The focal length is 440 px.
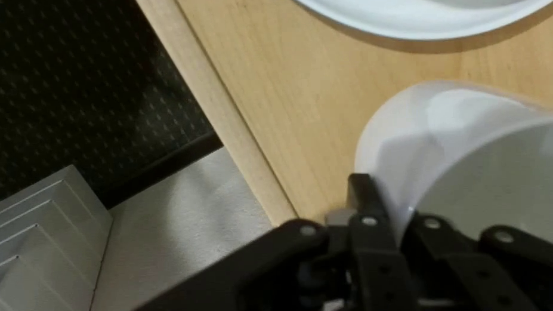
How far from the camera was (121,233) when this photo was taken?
75.5 centimetres

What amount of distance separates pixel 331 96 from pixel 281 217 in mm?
86

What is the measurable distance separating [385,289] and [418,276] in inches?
1.50

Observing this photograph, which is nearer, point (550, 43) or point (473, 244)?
point (473, 244)

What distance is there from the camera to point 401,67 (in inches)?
9.37

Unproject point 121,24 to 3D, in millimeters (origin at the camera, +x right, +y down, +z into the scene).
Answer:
(-300, -257, 874)

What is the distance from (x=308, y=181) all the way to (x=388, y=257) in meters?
0.154

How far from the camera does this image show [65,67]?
34.65 inches

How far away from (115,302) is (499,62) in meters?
0.545

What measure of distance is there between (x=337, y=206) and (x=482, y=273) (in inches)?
6.65

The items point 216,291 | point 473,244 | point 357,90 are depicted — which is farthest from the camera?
point 357,90

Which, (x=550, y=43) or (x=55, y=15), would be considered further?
(x=55, y=15)

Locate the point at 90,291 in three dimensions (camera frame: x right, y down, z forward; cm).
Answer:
(-25.4, 18.6, 62.0)

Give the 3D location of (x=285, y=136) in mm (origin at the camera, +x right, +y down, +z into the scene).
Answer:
(5, -10, 242)

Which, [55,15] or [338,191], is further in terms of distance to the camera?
[55,15]

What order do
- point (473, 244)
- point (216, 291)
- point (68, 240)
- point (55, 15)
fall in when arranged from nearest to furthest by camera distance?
point (216, 291) < point (473, 244) < point (68, 240) < point (55, 15)

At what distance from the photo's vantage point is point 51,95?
2.930 ft

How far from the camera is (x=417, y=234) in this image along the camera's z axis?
0.121 metres

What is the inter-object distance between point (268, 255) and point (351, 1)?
0.495 ft

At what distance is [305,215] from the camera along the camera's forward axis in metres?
0.262

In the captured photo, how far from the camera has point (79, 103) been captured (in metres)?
0.909

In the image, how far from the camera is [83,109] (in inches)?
35.97

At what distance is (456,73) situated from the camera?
0.244 m
